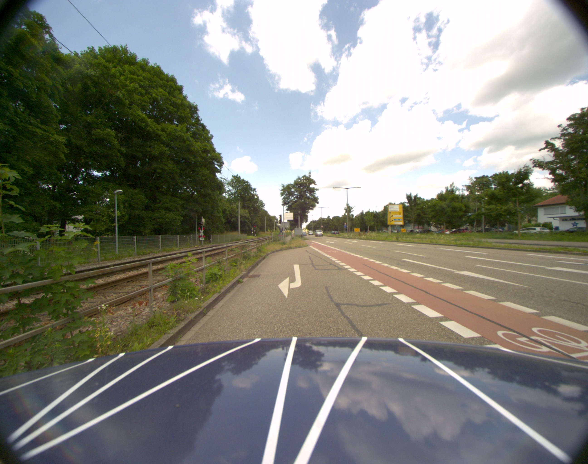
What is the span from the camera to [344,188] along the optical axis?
41297 mm

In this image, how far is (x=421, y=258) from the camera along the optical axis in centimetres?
1082

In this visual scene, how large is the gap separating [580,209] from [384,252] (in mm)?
27445

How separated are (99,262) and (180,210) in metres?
11.1

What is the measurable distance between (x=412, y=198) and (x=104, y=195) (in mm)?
47586

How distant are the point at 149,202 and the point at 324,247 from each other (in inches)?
708

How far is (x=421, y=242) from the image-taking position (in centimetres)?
1918

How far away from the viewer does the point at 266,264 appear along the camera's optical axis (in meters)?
11.0

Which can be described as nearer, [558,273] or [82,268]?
[558,273]

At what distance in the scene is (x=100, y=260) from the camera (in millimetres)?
11197

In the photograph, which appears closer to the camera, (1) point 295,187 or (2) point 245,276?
(2) point 245,276

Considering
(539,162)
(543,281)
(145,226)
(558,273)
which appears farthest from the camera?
(539,162)

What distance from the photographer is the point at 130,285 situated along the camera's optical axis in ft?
21.8

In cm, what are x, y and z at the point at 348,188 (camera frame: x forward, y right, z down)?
(4133, 1072, -911)

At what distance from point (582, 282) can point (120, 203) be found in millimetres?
24537

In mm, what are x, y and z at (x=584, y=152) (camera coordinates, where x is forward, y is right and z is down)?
(23122, 32379, -9181)

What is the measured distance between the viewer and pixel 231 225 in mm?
56853

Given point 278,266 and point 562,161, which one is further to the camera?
point 562,161

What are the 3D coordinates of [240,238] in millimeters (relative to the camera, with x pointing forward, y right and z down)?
(39577, -10543, 885)

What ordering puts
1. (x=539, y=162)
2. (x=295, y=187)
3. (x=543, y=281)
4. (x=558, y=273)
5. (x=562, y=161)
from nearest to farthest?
(x=543, y=281)
(x=558, y=273)
(x=562, y=161)
(x=539, y=162)
(x=295, y=187)

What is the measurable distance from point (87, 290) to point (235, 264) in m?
6.15

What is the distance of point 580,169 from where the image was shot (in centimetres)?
2321

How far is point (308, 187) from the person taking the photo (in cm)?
4029
